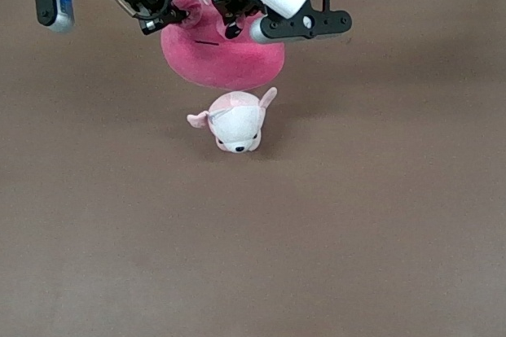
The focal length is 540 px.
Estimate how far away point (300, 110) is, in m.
1.14
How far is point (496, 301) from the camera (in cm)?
99.8
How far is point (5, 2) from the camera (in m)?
1.24
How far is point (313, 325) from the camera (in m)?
0.99
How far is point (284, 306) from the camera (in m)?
1.00
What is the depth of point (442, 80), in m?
1.16
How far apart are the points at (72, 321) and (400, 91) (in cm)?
79.3
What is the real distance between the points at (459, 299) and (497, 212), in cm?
18.6
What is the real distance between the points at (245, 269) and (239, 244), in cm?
4.9
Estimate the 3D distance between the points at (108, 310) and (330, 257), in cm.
43.0
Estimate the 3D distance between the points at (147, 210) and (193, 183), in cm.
10.5
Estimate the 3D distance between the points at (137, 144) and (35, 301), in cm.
35.0
